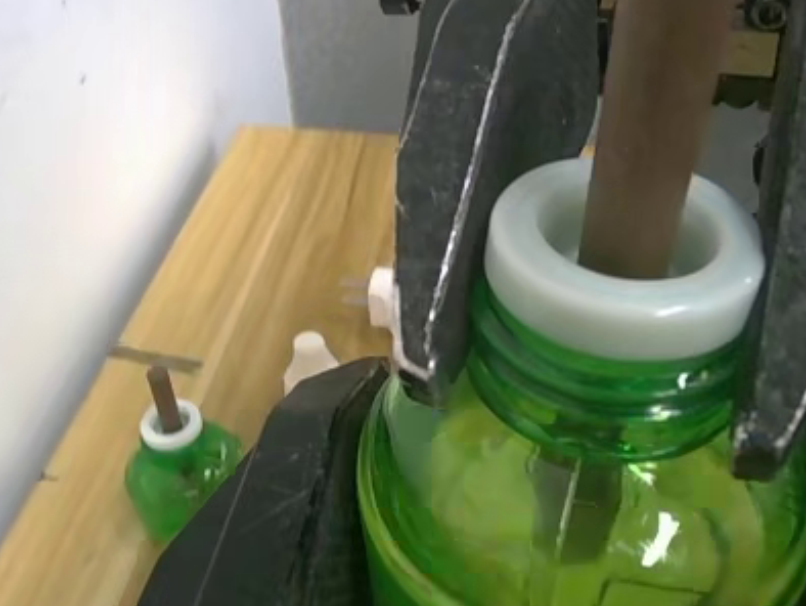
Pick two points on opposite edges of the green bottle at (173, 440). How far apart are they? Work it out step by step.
Physical size ≈ 3.8 cm
Endpoints: (127, 492), (199, 413)
Size in pixels = √((199 − 127)² + (492 − 413)²) = 107 px
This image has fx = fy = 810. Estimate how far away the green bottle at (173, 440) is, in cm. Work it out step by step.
Distance = focal length × physical size / size in pixels = 810 × 3.8 / 107 = 28.8 cm
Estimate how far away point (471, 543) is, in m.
0.07
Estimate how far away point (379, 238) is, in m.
0.43
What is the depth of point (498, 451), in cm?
6.6
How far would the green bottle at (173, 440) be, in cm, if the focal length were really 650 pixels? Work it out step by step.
Distance = focal length × physical size / size in pixels = 650 × 3.8 / 107 = 23.1 cm
